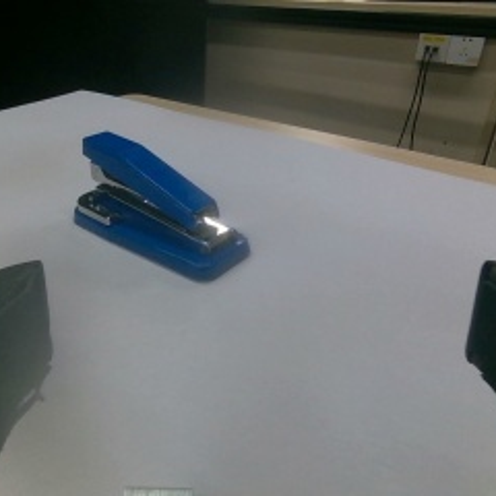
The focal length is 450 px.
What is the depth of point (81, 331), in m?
0.232
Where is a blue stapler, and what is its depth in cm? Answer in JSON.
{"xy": [147, 211], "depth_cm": 29.4}
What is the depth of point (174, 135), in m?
0.499
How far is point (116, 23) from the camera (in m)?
1.118
